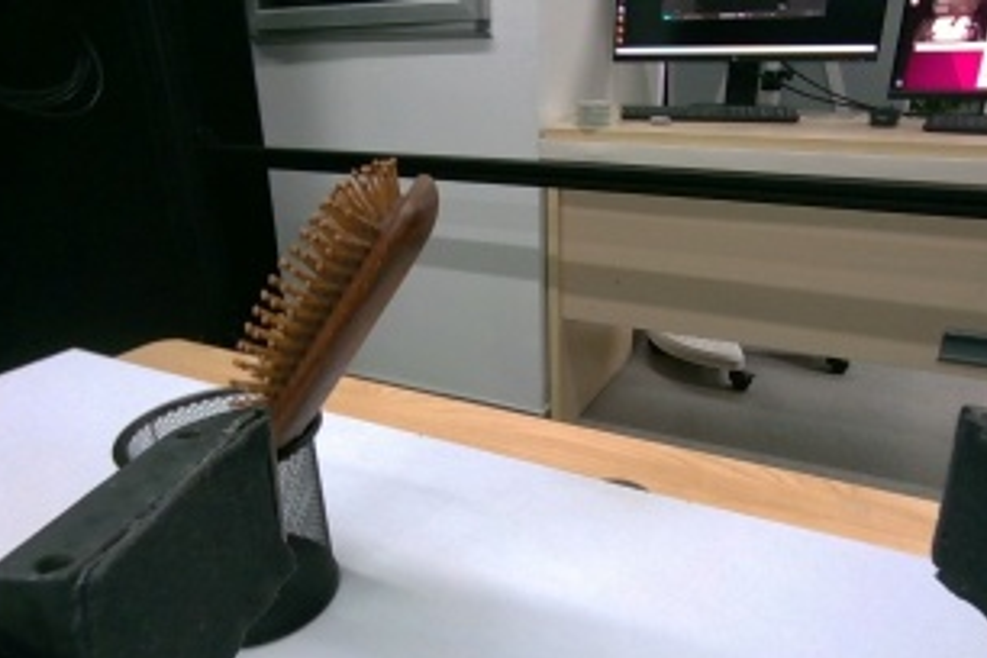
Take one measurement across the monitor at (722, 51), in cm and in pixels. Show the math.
Physical size ≈ 58.5 cm
Edge pixels: (614, 51), (875, 51)
Apparent size = 875 − 614 = 261 px
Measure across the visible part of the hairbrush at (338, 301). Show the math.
Physical size ≈ 4.6 cm
Edge pixels: (280, 265), (373, 323)
Apparent size = √((373 − 280)² + (323 − 265)²) = 110 px
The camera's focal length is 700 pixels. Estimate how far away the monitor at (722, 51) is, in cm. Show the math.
Depth = focal length × physical size / apparent size = 700 × 58.5 / 261 = 156.9 cm
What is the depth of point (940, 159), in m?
1.12
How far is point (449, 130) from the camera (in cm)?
149.6
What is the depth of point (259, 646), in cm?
33.2
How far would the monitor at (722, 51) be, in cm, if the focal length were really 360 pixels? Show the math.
Depth = focal length × physical size / apparent size = 360 × 58.5 / 261 = 80.7 cm
